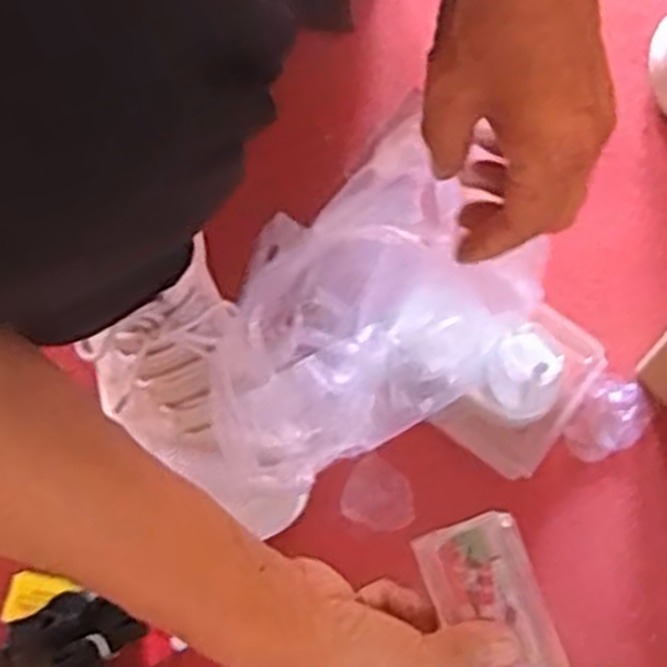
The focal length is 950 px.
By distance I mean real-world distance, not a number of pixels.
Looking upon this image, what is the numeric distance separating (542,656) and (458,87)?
23.7 cm

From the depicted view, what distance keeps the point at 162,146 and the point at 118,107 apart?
0.089 ft

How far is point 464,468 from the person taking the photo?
56.9cm

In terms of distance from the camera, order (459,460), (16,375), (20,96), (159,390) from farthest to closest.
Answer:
(459,460), (159,390), (20,96), (16,375)

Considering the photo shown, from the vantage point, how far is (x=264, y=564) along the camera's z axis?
38.3cm

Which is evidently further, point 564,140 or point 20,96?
point 20,96

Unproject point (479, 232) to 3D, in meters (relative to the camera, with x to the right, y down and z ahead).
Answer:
(0.057, -0.039, 0.369)

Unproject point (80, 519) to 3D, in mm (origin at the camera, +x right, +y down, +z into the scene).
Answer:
(-89, 66, 343)

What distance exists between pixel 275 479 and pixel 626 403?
23.9cm

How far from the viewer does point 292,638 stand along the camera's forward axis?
0.364 m

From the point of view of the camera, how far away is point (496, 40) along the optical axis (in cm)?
31.2

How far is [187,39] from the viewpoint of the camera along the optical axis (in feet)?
1.516

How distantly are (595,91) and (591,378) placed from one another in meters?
0.282

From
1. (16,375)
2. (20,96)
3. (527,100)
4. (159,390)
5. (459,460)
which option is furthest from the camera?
(459,460)

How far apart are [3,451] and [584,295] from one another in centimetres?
39.1

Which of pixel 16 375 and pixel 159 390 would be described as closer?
pixel 16 375

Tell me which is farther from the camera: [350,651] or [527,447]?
[527,447]

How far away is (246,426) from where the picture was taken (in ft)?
1.500

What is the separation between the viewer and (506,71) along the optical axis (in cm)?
31.4

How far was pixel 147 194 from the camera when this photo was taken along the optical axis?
47.6 centimetres

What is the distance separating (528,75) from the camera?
1.029ft

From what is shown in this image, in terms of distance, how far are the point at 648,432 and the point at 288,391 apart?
0.769 ft

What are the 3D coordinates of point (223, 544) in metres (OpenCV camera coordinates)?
(-0.042, 0.082, 0.374)
